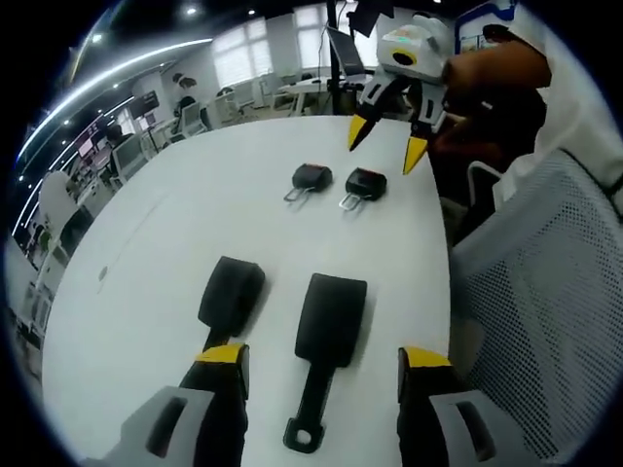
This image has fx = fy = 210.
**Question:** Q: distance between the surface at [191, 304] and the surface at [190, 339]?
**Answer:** Looks like 4.4 centimetres.

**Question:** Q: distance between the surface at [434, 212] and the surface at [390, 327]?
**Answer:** Looks like 17.8 centimetres.

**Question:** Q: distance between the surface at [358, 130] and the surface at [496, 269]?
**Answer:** Looks like 22.3 centimetres.

